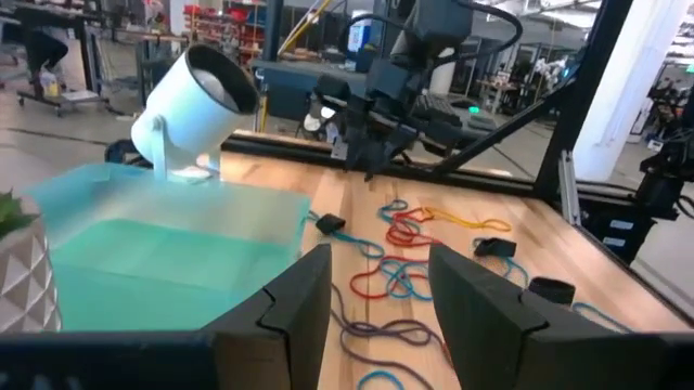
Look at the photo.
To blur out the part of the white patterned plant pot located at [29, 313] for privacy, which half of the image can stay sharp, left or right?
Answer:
right
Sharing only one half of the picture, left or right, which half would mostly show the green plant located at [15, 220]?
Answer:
left
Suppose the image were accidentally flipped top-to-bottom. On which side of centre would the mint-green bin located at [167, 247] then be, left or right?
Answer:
left
